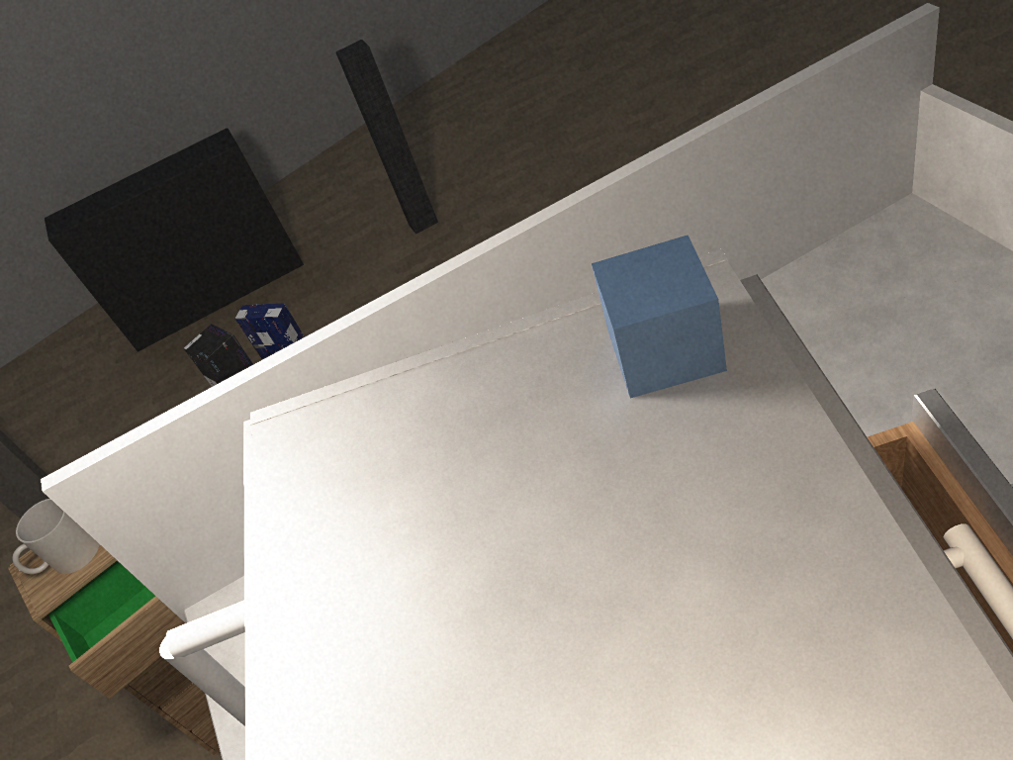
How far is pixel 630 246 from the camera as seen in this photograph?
114.7cm

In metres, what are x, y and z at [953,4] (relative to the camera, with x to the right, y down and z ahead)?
(1.604, -1.348, 3.248)

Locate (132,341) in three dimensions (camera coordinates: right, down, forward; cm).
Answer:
(-127.4, -13.0, 307.8)

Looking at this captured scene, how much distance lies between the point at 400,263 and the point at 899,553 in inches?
112.21

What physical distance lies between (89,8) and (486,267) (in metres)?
2.524

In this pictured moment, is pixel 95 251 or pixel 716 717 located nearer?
pixel 716 717

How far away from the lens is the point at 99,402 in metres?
2.984

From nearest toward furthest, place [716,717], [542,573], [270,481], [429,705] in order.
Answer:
1. [716,717]
2. [429,705]
3. [542,573]
4. [270,481]

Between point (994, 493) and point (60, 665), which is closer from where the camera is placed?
point (994, 493)

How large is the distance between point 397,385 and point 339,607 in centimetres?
10.9

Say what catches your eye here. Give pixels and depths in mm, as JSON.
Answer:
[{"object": "cube", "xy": [661, 316], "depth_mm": 337}]

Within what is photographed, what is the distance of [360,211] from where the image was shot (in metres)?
3.341

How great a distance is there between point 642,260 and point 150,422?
2.582 ft

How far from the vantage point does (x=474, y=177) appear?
329.6cm

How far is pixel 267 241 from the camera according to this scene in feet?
10.123

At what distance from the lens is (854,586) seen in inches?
11.46

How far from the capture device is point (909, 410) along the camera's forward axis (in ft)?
3.580

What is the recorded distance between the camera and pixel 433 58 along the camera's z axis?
3.844 metres
